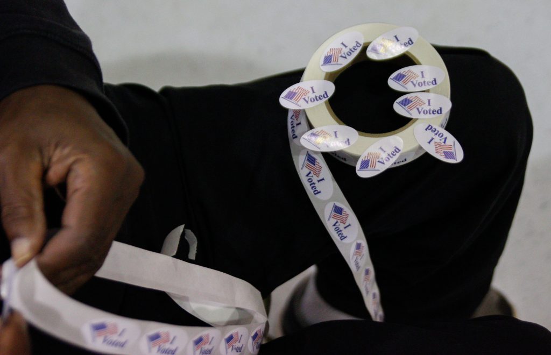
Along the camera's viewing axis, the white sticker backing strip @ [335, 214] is 58 centimeters out.
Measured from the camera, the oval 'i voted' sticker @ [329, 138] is 56 centimeters away.
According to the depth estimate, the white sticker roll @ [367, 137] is 56 centimeters from the camera.
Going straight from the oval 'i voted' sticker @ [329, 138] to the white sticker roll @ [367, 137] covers 3 centimeters.
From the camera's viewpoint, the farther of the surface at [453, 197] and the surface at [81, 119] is the surface at [453, 197].
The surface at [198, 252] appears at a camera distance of 58 centimeters.
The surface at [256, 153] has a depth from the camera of 59 centimeters.
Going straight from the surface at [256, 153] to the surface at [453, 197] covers 18 centimeters.
